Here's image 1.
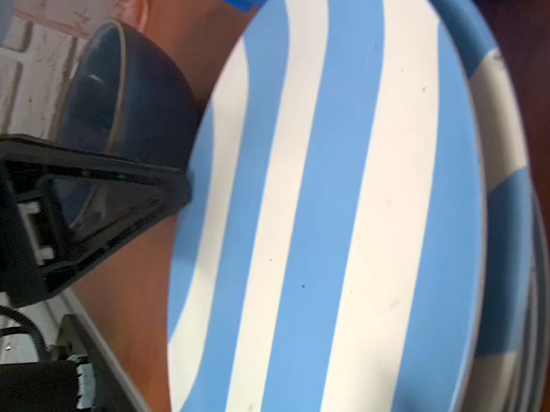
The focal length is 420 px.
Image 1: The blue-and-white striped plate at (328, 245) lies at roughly 14 centimeters from the camera.
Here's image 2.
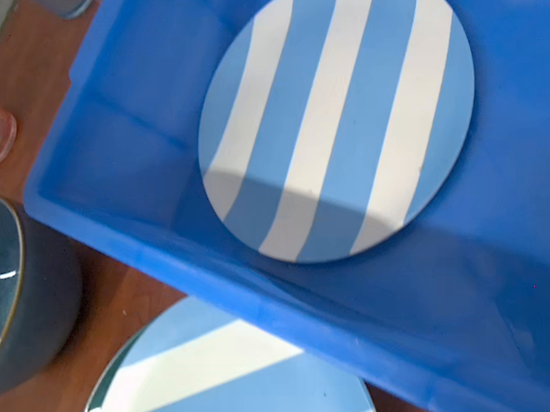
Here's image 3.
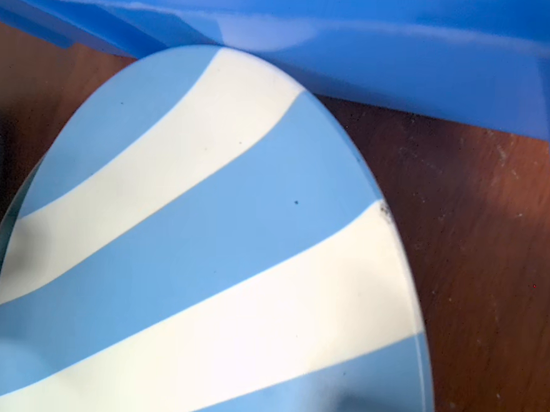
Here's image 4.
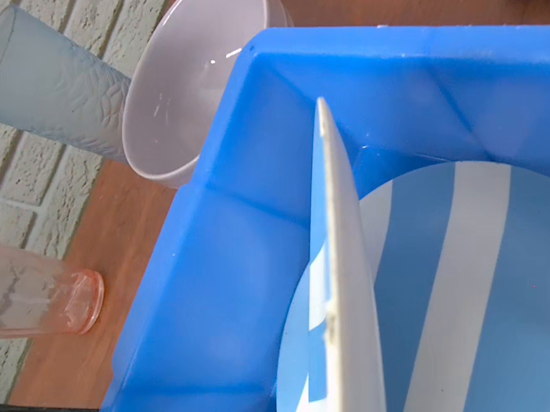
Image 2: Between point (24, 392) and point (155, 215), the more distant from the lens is point (24, 392).
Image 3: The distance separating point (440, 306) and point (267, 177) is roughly 7 centimeters.
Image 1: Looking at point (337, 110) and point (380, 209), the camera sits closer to point (380, 209).
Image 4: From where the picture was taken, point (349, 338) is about 9 centimeters away.
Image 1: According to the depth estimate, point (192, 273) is 22 centimeters from the camera.
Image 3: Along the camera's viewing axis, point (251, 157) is 13 centimeters out.
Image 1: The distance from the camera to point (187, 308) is 22 centimeters.
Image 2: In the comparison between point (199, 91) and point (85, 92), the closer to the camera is point (85, 92).
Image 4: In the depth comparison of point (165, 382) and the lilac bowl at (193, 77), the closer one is point (165, 382).
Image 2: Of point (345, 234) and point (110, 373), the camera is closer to point (345, 234).
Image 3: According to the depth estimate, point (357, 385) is 10 centimeters from the camera.
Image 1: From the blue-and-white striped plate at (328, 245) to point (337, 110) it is 4 centimeters.
